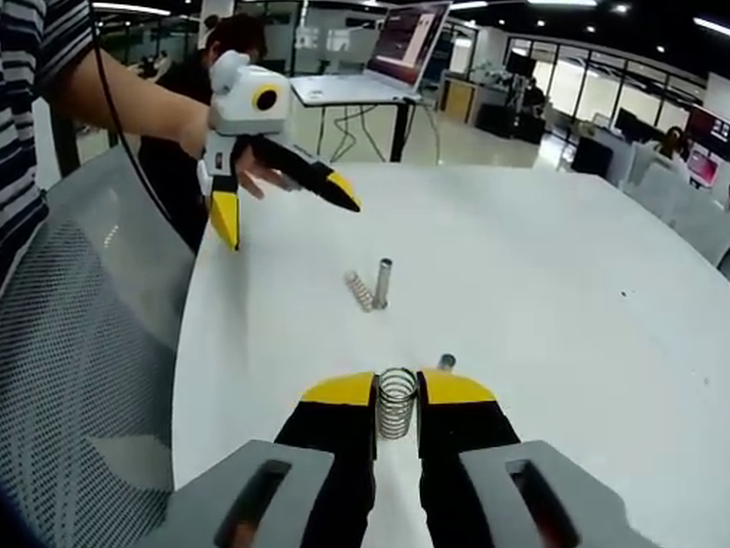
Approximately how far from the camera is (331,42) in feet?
14.142

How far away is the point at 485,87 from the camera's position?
4201mm

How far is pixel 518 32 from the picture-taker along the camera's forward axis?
4.234 meters

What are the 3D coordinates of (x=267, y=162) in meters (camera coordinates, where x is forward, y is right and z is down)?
(0.298, -0.105, -0.116)

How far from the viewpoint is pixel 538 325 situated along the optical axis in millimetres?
313

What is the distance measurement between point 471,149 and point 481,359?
4030 mm

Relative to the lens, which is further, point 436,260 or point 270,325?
point 436,260

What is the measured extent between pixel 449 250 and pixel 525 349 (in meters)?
0.183

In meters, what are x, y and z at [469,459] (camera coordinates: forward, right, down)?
(0.056, 0.022, 0.042)

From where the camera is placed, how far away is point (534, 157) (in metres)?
3.808

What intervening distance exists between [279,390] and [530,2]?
6.105 m

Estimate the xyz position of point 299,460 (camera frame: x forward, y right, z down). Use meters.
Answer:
(0.059, -0.015, 0.043)

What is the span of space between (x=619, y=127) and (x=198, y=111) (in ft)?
17.918

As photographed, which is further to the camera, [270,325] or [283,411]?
[270,325]

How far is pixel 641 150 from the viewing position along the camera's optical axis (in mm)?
1465

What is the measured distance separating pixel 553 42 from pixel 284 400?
6.833 metres

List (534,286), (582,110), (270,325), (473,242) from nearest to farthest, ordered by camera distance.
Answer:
(270,325) < (534,286) < (473,242) < (582,110)

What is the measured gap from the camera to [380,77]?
0.716m

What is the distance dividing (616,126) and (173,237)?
5.565 meters

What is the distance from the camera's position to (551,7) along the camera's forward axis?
295.8 centimetres

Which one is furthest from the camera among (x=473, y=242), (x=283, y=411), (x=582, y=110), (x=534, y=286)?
(x=582, y=110)

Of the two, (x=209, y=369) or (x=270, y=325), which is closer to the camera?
(x=209, y=369)

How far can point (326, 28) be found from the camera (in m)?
4.171
